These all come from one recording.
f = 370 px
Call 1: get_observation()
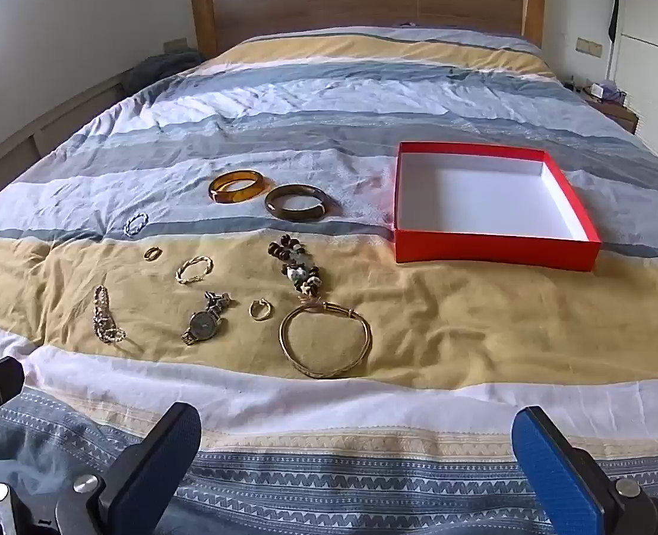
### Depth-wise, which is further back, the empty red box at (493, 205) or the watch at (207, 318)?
empty red box

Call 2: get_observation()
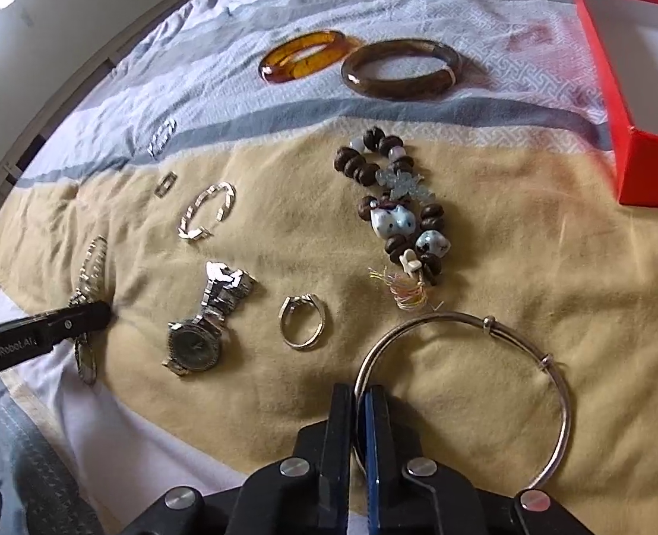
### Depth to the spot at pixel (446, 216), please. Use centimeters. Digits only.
13.7

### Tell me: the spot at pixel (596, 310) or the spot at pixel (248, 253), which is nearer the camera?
spot at pixel (596, 310)

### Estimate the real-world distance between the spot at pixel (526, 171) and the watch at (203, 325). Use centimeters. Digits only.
14.8

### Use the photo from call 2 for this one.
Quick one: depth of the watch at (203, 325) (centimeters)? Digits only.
14.3

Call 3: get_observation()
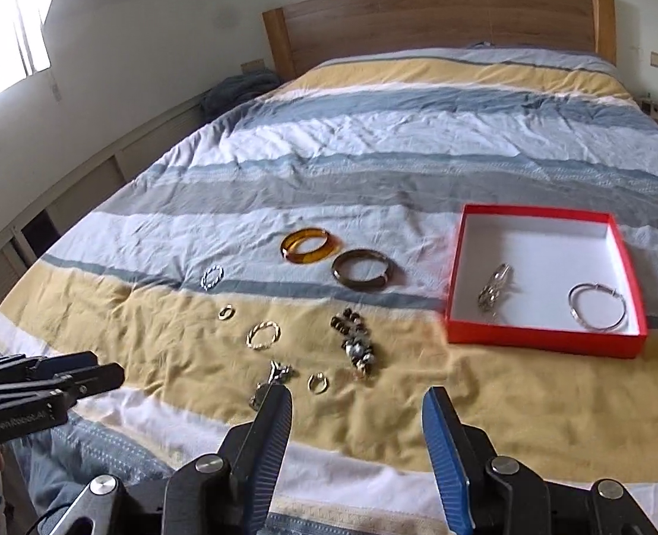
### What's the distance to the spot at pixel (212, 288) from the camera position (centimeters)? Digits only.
49.8

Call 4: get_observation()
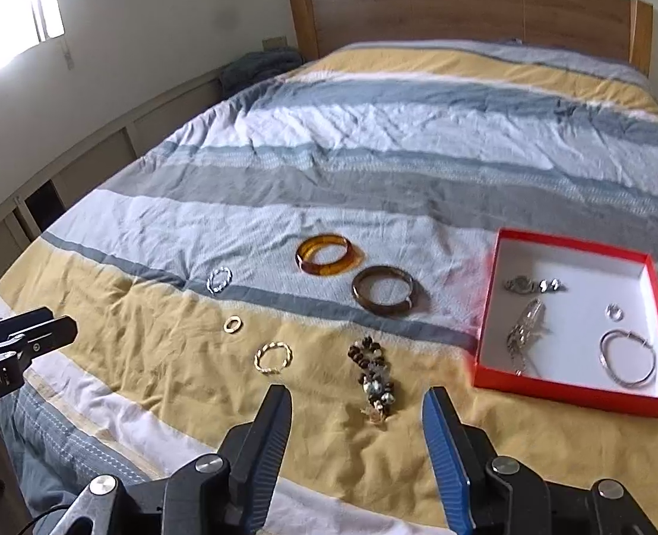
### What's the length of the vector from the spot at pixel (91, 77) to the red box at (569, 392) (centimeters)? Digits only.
184.3

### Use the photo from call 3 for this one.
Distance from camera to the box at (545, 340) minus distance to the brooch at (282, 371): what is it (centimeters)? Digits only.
-6.8

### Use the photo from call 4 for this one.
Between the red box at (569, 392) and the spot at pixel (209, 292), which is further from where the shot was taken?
spot at pixel (209, 292)

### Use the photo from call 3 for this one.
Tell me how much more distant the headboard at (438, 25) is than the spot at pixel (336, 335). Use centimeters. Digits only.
110.5

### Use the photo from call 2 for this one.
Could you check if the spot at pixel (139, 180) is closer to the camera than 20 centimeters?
No.

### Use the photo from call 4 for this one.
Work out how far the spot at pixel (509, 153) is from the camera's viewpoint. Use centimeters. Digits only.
65.3

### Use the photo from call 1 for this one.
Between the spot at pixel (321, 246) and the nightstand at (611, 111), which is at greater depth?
nightstand at (611, 111)

